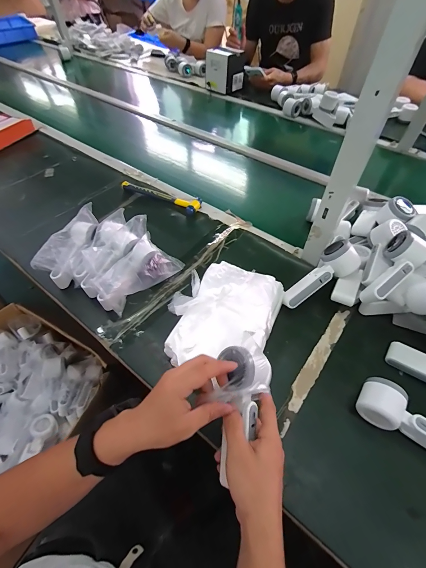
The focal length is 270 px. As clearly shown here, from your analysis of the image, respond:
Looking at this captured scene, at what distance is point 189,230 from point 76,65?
1.628 metres

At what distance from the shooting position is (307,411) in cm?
45.3

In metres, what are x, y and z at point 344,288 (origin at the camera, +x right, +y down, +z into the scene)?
(0.246, 0.008, 0.513)

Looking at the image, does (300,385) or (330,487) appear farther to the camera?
(300,385)

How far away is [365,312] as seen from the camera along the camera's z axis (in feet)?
1.749

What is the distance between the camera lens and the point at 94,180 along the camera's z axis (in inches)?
32.89

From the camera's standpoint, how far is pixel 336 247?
51.7cm

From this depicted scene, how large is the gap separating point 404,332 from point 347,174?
1.013 feet

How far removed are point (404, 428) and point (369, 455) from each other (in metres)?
0.064

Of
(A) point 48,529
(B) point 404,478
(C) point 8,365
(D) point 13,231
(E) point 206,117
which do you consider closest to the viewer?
(B) point 404,478

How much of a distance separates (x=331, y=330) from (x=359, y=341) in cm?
5.5

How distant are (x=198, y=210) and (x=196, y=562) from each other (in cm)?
73.6

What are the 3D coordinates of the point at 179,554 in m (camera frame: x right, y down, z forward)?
(-0.062, 0.496, 0.500)

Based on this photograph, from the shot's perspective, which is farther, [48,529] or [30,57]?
[30,57]

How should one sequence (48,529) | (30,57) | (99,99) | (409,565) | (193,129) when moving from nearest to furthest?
(409,565), (48,529), (193,129), (99,99), (30,57)

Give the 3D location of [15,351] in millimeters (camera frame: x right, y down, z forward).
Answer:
(-636, 217, 879)

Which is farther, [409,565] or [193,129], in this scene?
[193,129]

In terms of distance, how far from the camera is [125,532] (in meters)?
0.475

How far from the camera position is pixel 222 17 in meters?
1.524

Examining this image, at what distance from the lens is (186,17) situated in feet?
5.225

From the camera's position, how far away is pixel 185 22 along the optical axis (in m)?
1.586

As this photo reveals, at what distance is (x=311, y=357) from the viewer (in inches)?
19.20

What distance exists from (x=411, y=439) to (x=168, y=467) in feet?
1.411
